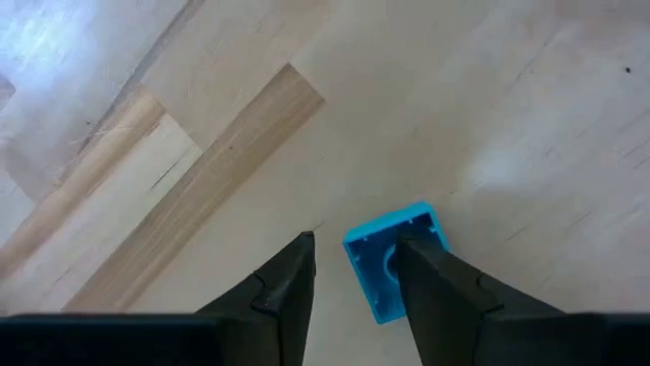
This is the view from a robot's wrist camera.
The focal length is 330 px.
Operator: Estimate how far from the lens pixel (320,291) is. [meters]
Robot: 0.135 m
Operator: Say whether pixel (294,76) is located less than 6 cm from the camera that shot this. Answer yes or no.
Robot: no
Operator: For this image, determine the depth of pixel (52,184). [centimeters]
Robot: 15.2 cm
